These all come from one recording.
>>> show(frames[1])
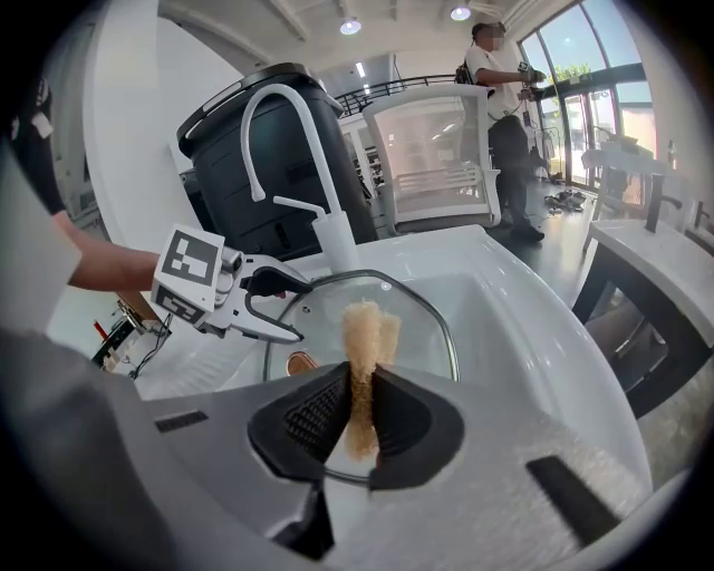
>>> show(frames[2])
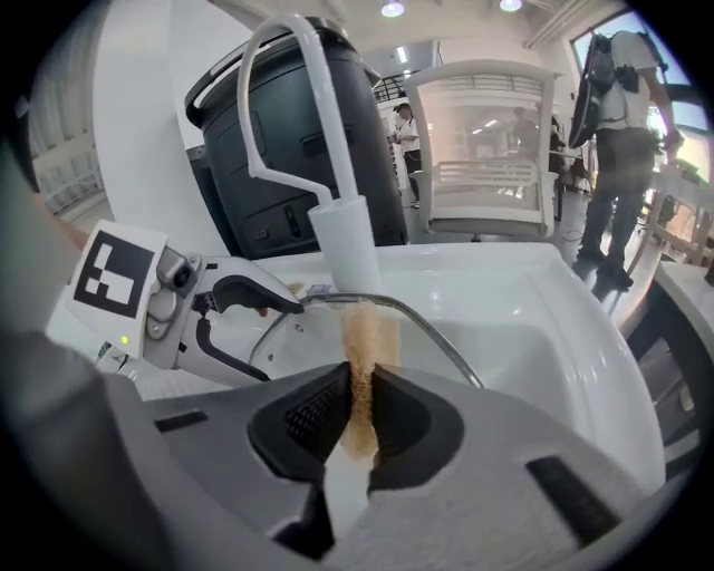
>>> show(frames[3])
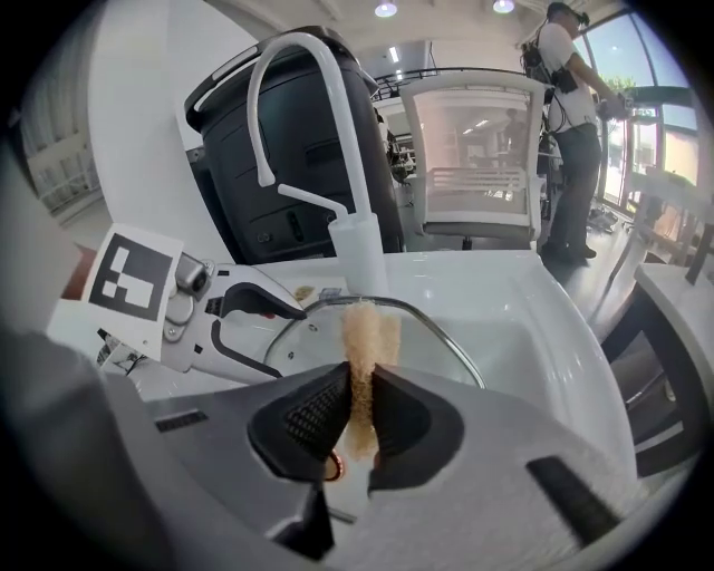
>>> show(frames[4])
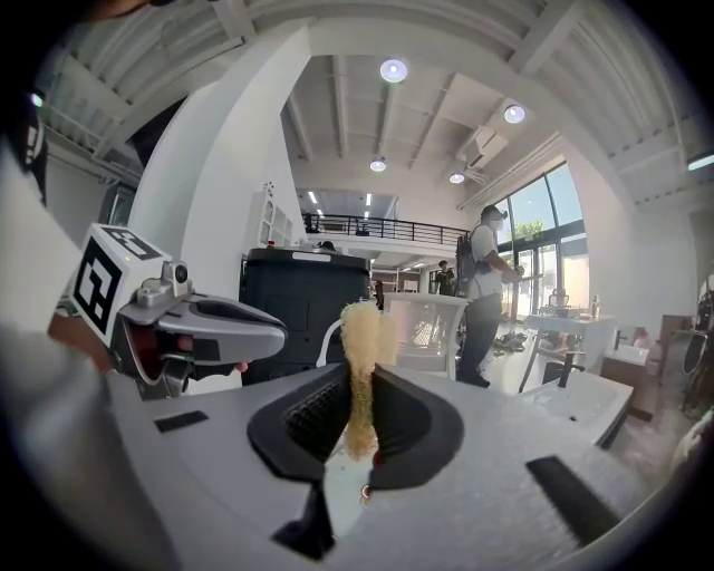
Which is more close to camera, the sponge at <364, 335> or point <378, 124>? the sponge at <364, 335>
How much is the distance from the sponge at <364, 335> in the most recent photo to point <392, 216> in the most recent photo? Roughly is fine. They're about 677 cm apart.
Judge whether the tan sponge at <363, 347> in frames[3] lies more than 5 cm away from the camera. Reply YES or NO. YES.
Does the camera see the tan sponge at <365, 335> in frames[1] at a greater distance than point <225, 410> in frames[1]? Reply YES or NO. YES.
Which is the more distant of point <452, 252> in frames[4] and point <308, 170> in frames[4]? Looks like point <452, 252> in frames[4].
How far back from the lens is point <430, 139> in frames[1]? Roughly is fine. Estimated at 49 cm.
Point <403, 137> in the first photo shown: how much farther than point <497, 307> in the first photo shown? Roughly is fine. Around 35 cm deeper.
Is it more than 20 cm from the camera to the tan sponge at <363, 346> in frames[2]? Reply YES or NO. NO.
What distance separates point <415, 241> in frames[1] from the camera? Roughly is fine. It's 31 cm away.
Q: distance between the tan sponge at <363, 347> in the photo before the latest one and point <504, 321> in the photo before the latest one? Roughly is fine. Roughly 18 cm in a straight line.
